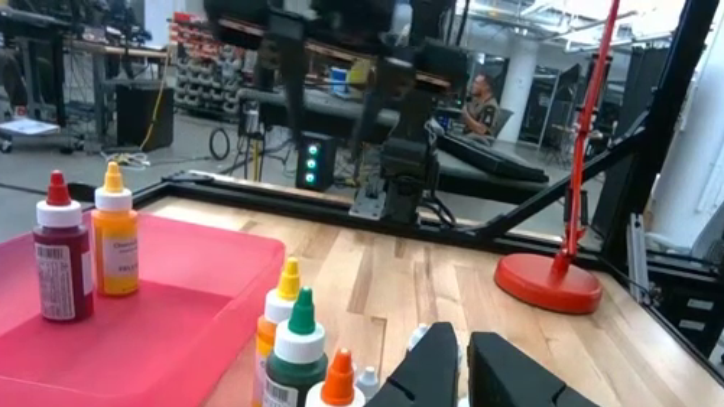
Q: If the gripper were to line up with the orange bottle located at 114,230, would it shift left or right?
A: left
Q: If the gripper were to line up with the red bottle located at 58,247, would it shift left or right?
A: left
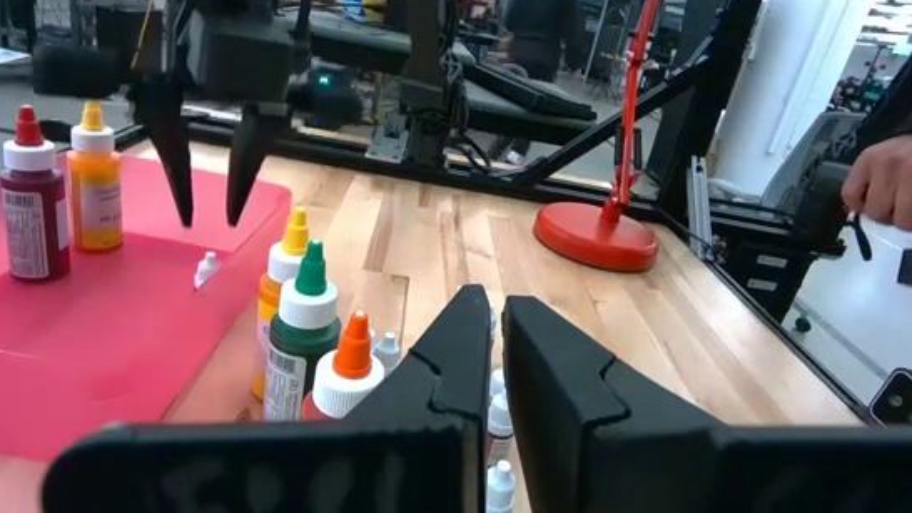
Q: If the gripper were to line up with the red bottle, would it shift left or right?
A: left
